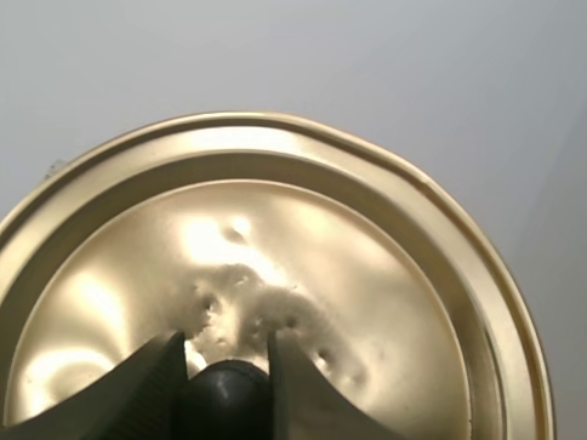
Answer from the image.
What distance separates pixel [480, 95] from the camera?

43.2 cm

Tell me if pixel [182, 7] is farther away than pixel [586, 278]. Return a boolean.

false

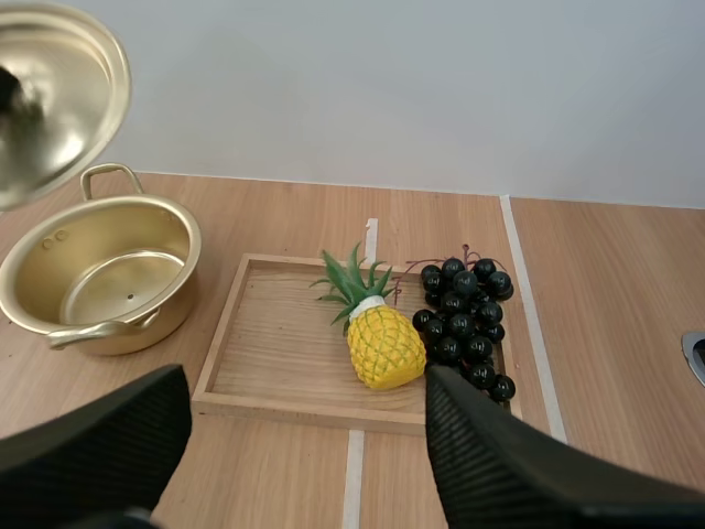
What distance separates pixel [150, 295] from the camera?

42.4 cm

Tell me if pixel [47, 50] is farther away than pixel [562, 378]. Return a boolean.

false

